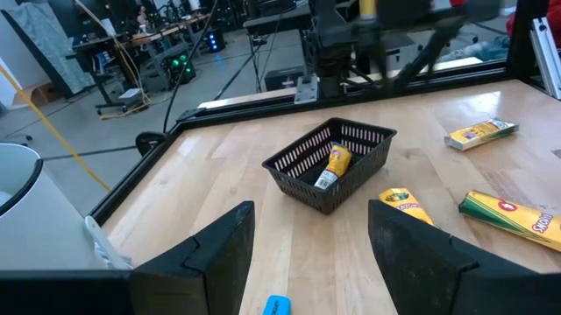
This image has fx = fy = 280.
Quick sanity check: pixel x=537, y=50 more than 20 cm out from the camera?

Yes

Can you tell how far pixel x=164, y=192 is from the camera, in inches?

~19 in

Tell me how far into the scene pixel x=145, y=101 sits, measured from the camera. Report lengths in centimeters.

~383 cm

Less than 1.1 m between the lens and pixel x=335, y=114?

Yes

